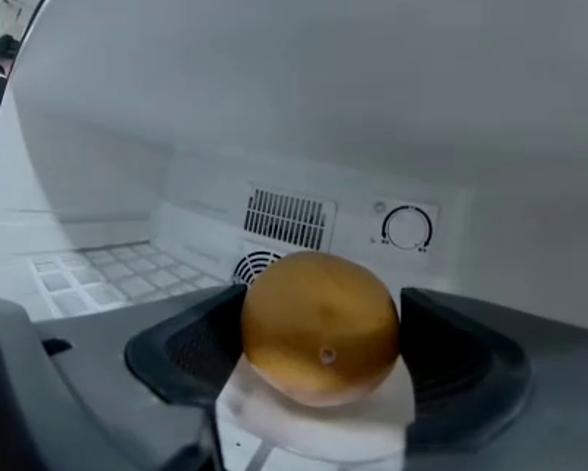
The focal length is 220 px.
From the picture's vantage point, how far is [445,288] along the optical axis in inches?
6.84

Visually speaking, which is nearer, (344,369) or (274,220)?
(344,369)

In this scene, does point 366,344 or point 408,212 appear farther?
point 408,212

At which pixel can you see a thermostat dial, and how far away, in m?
[405,227], 0.184 m

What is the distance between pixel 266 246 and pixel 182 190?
0.142 metres

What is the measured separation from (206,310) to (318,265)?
41 mm

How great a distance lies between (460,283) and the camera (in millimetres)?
162

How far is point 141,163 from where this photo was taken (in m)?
0.238

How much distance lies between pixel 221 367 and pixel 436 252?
0.602 ft

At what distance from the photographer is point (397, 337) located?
0.083m

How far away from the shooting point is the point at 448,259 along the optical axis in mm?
172

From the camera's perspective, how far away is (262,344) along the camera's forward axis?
0.262 ft

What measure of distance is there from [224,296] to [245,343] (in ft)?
0.066

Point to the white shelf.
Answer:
(116, 271)

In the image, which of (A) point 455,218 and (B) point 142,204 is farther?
(B) point 142,204

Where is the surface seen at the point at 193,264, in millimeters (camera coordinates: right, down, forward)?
(-119, 37, 262)

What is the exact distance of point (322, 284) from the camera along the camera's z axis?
0.077 m

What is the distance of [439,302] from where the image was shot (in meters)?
0.069

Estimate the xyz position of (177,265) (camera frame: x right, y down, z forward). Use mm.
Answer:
(-133, 38, 249)
